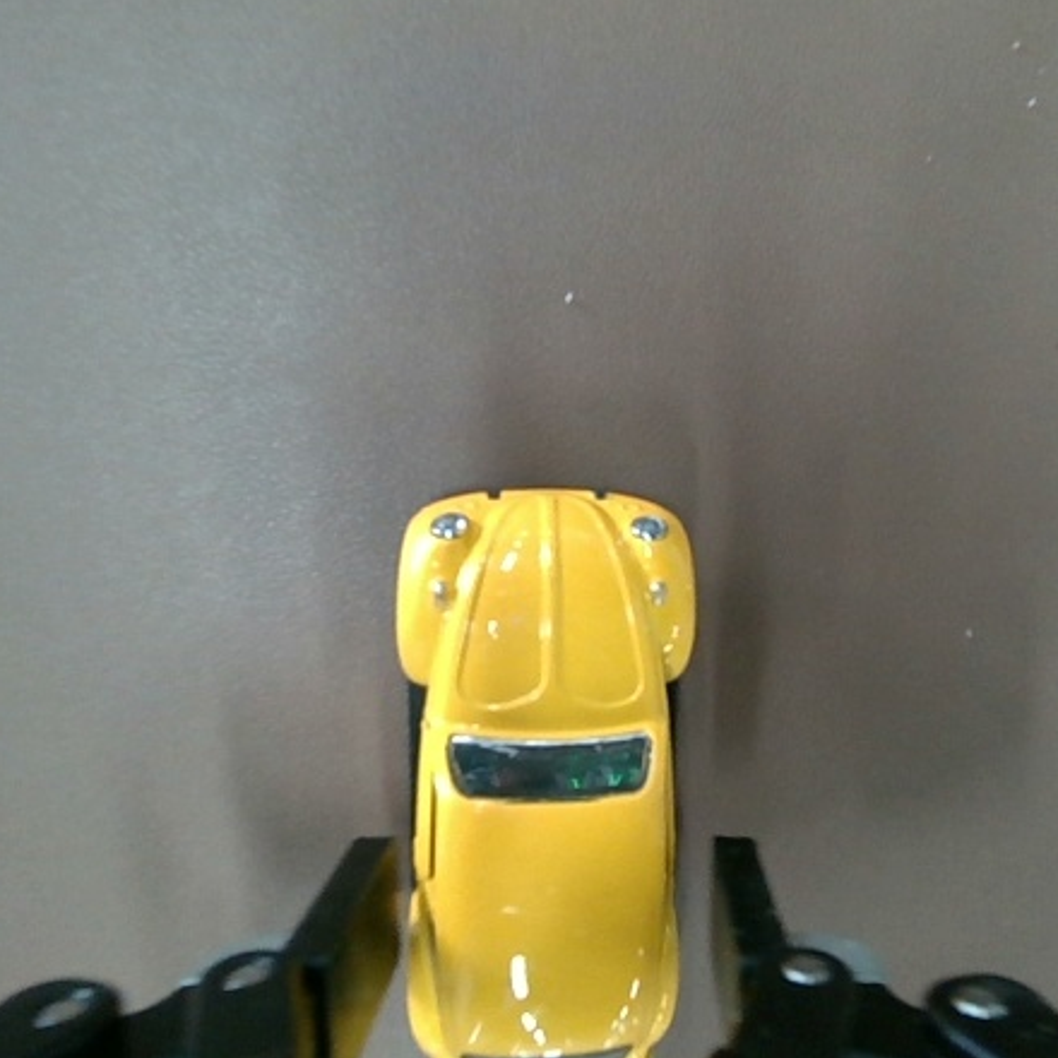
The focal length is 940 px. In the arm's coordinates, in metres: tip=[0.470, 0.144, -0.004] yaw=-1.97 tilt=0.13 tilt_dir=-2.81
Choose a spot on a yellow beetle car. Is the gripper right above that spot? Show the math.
Yellow beetle car: at (542, 602)
Going straight down, the gripper lands at: (552, 882)
Gap right in the picture ≈ -0.001 m
Gap up in the picture ≈ 0.058 m
Picture right, in the arm's axes = (cos(yaw), sin(yaw)) = (cos(-1.97), sin(-1.97)) = (-0.389, -0.921)
Picture up, in the arm's axes = (-sin(yaw), cos(yaw)) = (0.921, -0.389)
Move = gap right · picture right + gap up · picture up = -0.001 · (-0.389, -0.921) + 0.058 · (0.921, -0.389) = (0.054, -0.022) m
Goal = tip + move = (0.470, 0.144) + (0.054, -0.022) = (0.524, 0.122) m
Distance to move = √(0.054² + (-0.022)²) = 0.058 m
Lined up (within 0.02 m)? 0.058 ≥ 0.02, so no
